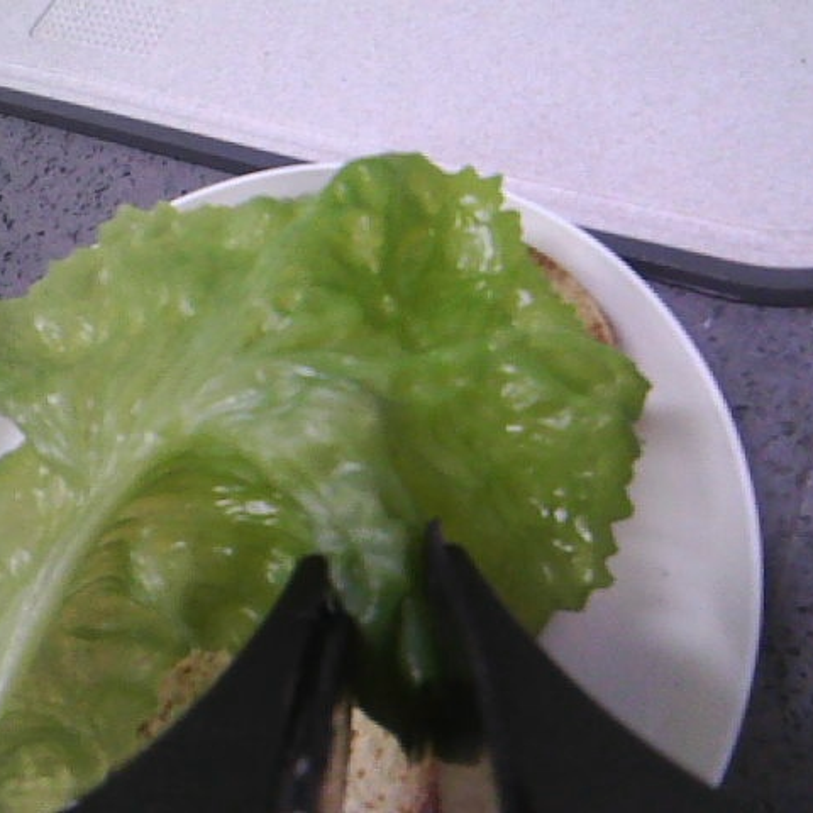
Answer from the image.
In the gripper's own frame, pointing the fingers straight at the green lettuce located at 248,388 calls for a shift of 2 centimeters to the left and 3 centimeters up.
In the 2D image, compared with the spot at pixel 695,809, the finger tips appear higher.
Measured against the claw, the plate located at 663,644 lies right.
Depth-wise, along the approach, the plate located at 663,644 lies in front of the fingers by 3 centimeters.
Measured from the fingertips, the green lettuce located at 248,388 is 4 centimeters away.
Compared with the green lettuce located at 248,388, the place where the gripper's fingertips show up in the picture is lower.
